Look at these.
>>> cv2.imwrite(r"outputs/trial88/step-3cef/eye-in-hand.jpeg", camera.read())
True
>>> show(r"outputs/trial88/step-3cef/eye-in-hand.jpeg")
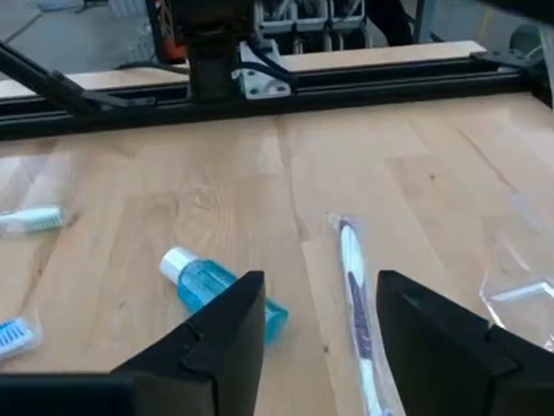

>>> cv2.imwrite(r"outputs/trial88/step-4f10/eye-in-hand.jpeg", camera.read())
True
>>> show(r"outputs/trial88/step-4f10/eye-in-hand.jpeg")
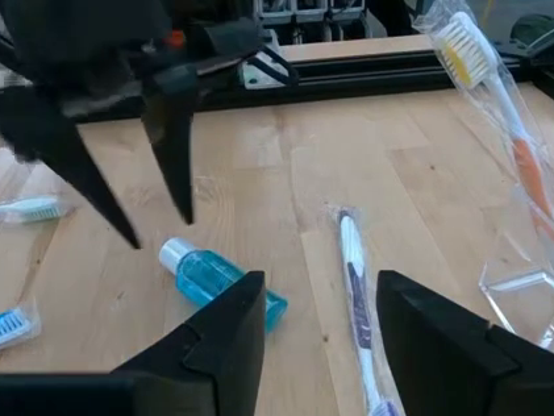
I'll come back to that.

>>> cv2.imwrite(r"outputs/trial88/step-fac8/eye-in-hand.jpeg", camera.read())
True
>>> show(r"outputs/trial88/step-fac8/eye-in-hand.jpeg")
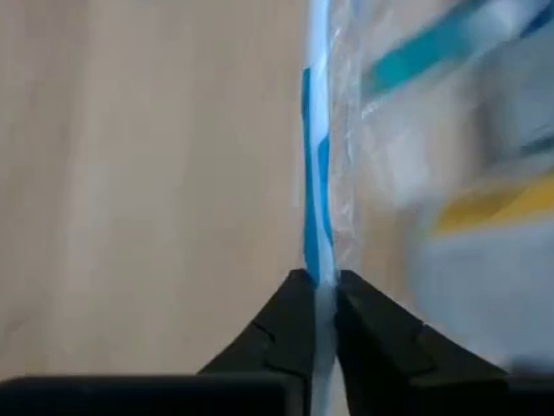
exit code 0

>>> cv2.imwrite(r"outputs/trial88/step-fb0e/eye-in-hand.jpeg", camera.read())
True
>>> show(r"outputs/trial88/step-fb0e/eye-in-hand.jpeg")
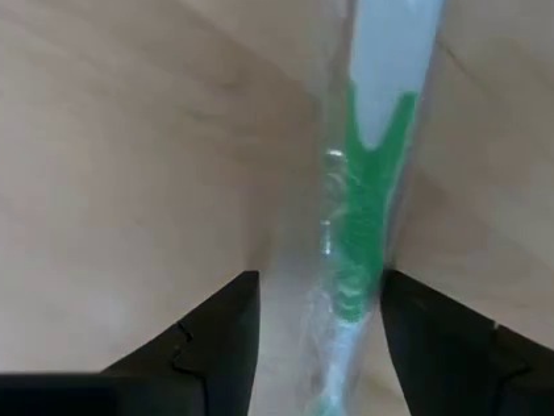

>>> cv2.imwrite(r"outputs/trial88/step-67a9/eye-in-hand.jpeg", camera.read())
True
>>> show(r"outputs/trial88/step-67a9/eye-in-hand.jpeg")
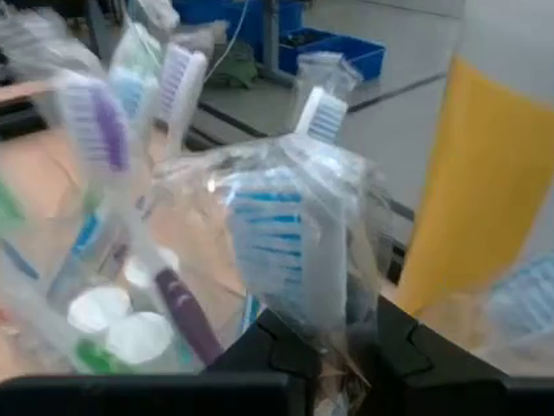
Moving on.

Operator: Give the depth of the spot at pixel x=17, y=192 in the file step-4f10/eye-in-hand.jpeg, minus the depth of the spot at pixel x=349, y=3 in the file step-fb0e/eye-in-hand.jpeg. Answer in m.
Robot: 0.294m.
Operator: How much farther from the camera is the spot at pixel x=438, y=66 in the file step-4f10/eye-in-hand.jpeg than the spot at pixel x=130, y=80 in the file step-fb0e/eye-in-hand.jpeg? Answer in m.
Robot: 0.421m.
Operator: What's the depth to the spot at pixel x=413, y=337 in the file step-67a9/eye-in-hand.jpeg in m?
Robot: About 0.068m.
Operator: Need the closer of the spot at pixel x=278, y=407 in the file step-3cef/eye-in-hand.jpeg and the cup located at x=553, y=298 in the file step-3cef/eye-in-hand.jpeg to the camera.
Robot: The spot at pixel x=278, y=407 in the file step-3cef/eye-in-hand.jpeg.
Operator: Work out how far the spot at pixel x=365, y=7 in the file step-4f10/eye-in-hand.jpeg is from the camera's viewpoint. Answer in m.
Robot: About 1.964m.
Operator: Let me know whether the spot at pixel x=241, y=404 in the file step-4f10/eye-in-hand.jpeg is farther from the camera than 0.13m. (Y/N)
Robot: N.
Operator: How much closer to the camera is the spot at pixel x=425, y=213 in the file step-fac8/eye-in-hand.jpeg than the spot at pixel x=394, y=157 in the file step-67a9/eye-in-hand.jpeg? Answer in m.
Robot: 1.909m.
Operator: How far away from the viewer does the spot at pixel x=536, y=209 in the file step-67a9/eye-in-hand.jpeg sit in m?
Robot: About 0.091m.
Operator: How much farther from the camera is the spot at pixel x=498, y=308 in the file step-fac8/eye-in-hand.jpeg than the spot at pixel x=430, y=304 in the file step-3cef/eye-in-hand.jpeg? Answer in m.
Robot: 0.134m.
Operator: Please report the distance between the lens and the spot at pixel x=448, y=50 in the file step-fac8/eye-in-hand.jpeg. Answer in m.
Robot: About 0.242m.
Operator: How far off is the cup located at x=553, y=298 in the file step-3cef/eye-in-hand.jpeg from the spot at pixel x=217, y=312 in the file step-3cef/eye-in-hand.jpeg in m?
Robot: About 0.264m.
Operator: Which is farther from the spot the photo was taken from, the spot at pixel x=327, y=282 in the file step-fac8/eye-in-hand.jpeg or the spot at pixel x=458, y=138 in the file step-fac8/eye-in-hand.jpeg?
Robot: The spot at pixel x=458, y=138 in the file step-fac8/eye-in-hand.jpeg.
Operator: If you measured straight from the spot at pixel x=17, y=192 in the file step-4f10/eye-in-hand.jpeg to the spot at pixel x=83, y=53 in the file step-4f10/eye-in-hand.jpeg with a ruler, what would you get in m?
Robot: About 0.259m.
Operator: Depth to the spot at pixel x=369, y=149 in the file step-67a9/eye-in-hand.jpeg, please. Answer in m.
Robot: About 2.248m.
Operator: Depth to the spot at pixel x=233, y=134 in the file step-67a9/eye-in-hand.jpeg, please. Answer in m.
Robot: About 2.379m.
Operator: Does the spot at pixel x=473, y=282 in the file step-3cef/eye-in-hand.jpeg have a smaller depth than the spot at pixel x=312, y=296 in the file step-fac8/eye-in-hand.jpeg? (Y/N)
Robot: N.
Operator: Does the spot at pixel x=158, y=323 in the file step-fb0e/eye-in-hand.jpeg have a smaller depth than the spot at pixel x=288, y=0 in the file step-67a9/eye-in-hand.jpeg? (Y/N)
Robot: Y.
